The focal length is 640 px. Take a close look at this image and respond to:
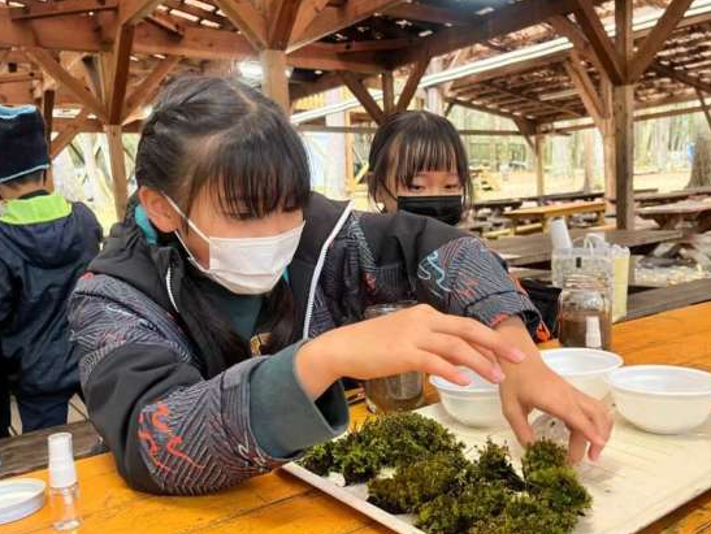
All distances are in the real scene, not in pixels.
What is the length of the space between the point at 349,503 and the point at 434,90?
916 centimetres

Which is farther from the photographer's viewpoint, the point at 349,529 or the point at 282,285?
the point at 282,285

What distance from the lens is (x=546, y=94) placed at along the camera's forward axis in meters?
13.4

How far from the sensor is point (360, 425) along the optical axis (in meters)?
1.15

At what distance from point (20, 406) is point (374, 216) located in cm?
202

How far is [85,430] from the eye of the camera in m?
2.11

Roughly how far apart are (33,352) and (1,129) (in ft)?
2.88

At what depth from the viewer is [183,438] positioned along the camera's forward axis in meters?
0.85

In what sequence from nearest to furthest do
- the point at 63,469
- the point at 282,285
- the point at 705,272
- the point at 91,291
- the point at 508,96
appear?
1. the point at 63,469
2. the point at 91,291
3. the point at 282,285
4. the point at 705,272
5. the point at 508,96

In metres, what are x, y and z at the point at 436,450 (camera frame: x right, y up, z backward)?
(0.12, -0.26, -0.92)

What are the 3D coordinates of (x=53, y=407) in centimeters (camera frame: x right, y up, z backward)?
(-125, -58, -272)

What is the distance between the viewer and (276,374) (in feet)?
2.64

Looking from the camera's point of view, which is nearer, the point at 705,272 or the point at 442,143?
the point at 442,143

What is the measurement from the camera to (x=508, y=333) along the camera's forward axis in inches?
44.6

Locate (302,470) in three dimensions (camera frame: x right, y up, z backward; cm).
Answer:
(-8, -30, -94)

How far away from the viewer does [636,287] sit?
3.41 m

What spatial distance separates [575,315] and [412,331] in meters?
0.84

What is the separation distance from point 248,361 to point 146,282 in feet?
1.08

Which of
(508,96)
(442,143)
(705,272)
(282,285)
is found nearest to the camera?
(282,285)

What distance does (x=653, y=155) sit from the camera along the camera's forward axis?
23.8 metres

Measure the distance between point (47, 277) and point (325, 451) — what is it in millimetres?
2080

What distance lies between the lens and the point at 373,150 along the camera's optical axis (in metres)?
2.30
